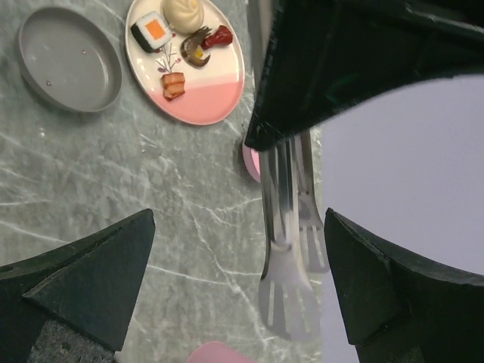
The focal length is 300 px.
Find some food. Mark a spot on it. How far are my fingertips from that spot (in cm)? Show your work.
Where the fingertips would meet: pixel (236, 216), depth ≈ 14.9 cm
Food: pixel (152, 33), depth ≈ 38.8 cm
Forward = object depth − fingertip depth = 38.8 − 14.9 = 23.9 cm
Right of the fingertips ≈ -12.0 cm
Down from the fingertips ≈ -21.0 cm
Straight-line distance = √(forward² + right² + down²) = √(23.9² + (-12.0)² + (-21.0)²) = 34.0 cm
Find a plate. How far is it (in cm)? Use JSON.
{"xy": [69, 63], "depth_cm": 33.9}
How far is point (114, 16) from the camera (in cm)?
38.4
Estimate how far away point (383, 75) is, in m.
0.130
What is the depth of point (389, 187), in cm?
61.8
